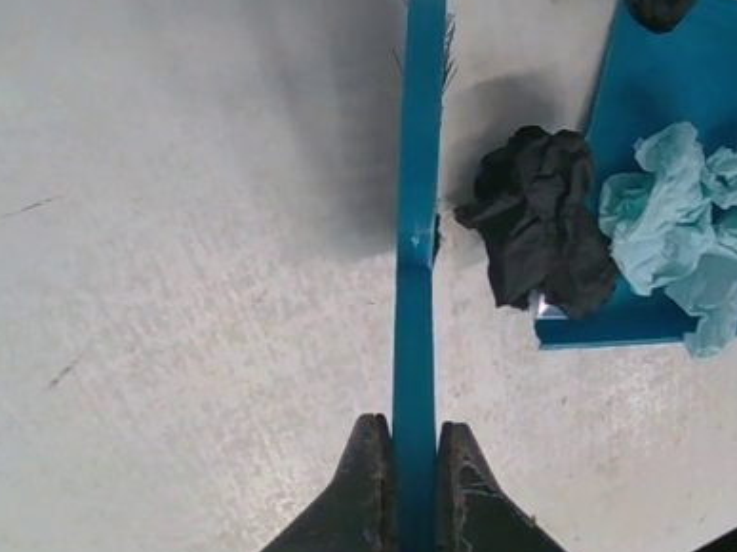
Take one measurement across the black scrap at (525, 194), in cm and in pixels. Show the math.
True size ≈ 5.7 cm
Edge pixels: (512, 135), (549, 301)
Apparent size = √((549 − 512)² + (301 − 135)²) = 170 px
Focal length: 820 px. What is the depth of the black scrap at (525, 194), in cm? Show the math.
Distance from the camera = focal length × true size ÷ apparent size = 820 × 5.7 ÷ 170 = 27.5 cm
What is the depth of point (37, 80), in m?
0.19
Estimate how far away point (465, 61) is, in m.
0.24
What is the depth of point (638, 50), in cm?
26.1
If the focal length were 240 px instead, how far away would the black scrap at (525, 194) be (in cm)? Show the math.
Distance from the camera = focal length × true size ÷ apparent size = 240 × 5.7 ÷ 170 = 8.0 cm
